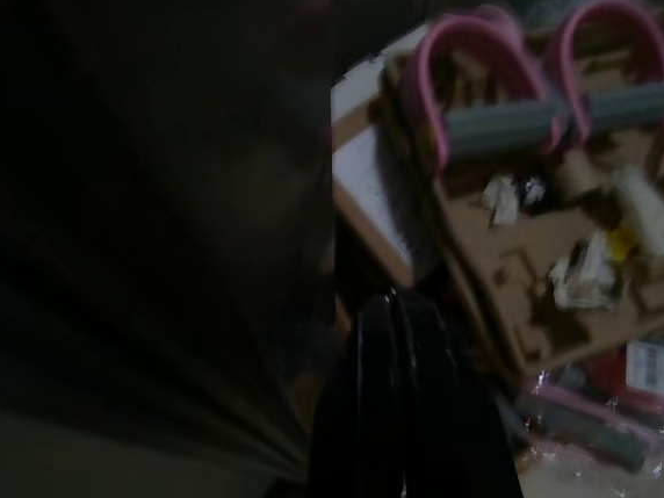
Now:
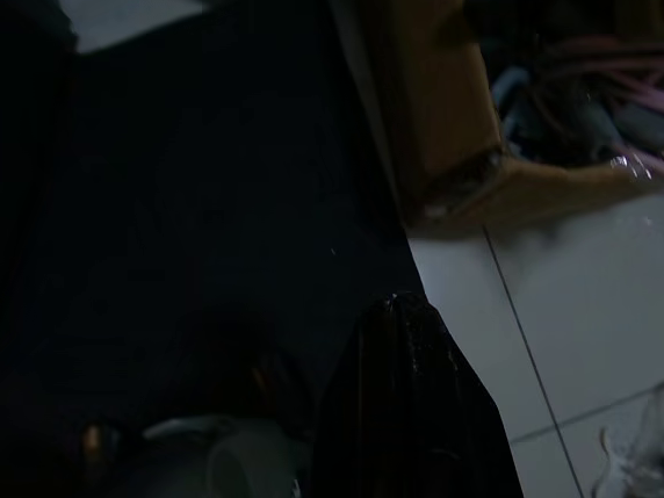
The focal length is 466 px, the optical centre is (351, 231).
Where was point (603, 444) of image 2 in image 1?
out of view
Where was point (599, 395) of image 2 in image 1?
out of view
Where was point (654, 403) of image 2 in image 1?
out of view
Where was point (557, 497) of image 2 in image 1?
out of view
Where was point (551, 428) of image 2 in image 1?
out of view
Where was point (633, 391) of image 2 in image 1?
out of view
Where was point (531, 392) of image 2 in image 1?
out of view
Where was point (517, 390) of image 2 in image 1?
out of view
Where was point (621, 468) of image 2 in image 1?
out of view
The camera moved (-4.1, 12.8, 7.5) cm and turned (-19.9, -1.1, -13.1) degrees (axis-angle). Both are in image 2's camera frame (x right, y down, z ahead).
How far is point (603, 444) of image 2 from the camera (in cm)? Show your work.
In image 1: out of view, so can't triangulate
Depth by eye ≈ 65.5 cm
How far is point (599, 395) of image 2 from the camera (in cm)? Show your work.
In image 1: out of view, so can't triangulate
Depth by eye ≈ 67.0 cm
